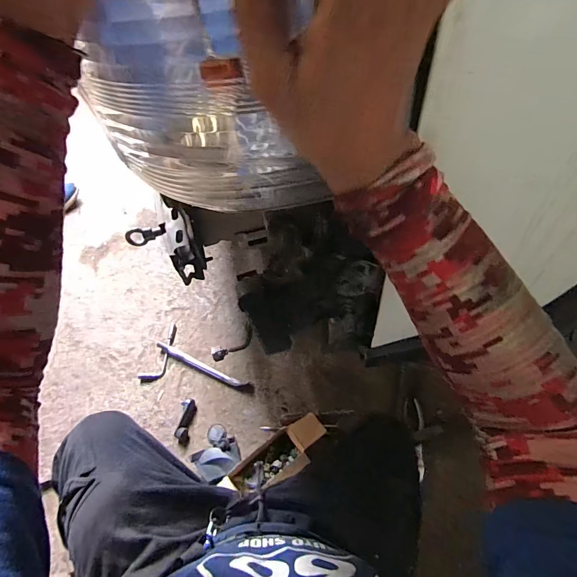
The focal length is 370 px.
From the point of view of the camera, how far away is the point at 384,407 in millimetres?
944

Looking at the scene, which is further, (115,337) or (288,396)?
(115,337)

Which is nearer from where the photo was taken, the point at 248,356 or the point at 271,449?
the point at 271,449

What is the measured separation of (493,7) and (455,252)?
2.955ft

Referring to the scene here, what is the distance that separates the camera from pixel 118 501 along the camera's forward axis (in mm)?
519

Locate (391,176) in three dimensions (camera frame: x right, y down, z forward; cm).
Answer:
(5.7, -6.2, 20.5)

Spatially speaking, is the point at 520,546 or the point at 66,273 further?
the point at 66,273

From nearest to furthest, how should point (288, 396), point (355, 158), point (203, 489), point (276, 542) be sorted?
point (355, 158) < point (276, 542) < point (203, 489) < point (288, 396)

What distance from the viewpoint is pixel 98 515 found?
1.648 ft

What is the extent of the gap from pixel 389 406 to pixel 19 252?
2.926ft

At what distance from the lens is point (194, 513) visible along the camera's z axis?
556 mm

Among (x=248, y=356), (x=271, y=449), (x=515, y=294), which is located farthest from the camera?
(x=248, y=356)

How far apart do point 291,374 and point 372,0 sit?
0.989m

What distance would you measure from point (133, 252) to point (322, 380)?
845 millimetres

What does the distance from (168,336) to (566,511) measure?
109.2cm

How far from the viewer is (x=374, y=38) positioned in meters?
0.154

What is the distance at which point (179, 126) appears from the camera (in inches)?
12.70

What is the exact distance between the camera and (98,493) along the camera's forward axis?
514mm

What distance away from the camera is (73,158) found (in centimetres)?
144.8

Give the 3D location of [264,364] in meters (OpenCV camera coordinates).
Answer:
(-0.073, 0.227, 1.098)

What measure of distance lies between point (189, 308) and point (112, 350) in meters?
0.263

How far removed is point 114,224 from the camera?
1.506 m

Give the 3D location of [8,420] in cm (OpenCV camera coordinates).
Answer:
(-17.2, 8.1, 22.7)
